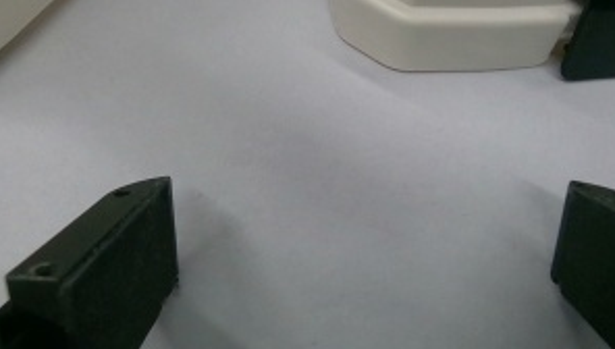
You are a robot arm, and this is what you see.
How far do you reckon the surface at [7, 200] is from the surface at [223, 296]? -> 6.0 cm.
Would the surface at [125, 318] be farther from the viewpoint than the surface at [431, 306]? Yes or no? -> No.
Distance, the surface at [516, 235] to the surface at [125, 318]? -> 8.3 cm.
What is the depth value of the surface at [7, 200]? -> 11.2 cm.
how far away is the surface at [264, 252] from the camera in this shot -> 10.4 cm.
